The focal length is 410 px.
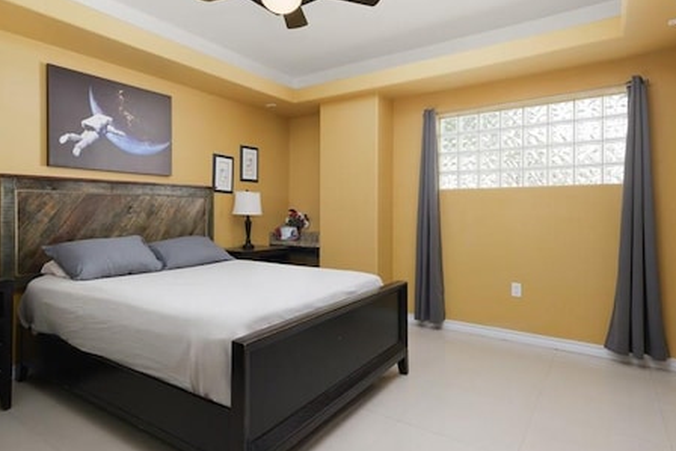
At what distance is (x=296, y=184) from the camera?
5.22m

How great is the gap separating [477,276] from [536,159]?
47.7 inches

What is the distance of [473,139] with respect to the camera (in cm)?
403

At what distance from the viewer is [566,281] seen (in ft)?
11.7

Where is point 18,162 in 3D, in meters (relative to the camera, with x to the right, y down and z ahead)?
(-2.29, -0.46, 2.80)

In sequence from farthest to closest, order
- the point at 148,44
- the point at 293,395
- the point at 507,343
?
the point at 507,343
the point at 148,44
the point at 293,395

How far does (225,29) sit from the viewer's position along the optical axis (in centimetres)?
346

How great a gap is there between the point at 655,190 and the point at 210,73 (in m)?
3.75

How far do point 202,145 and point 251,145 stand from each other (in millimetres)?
690

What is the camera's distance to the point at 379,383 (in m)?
2.84

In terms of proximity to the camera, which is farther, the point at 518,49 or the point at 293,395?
the point at 518,49

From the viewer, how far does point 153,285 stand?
96.1 inches

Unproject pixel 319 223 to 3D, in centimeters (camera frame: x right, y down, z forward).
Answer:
(-24, -3, 492)

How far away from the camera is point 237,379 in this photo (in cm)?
160

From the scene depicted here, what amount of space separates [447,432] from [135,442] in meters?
1.62

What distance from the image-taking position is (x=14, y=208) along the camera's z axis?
274cm

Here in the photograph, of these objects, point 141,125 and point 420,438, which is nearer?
point 420,438

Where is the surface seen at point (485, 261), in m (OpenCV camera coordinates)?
(1.39, 0.33, 3.93)

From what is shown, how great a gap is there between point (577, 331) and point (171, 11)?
4.25 m

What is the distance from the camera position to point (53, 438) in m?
2.08

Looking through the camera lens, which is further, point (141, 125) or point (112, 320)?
point (141, 125)

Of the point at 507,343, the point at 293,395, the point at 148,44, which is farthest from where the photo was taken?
the point at 507,343

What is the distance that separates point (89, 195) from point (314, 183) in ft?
8.40
